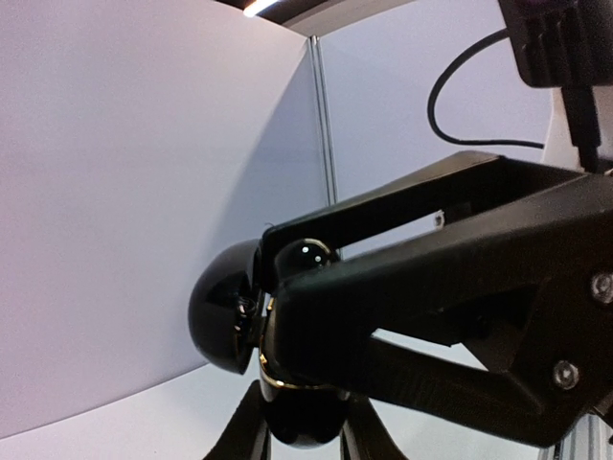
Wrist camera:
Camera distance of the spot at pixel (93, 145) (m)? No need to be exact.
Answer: Approx. 0.53 m
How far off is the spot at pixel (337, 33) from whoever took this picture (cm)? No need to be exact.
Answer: Approx. 98 cm
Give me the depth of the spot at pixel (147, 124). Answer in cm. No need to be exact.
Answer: Approx. 62 cm
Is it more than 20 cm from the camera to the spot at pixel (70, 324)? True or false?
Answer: True
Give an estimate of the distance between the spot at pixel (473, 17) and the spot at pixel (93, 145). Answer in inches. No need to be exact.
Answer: Approx. 38 in
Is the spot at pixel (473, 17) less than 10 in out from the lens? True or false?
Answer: False
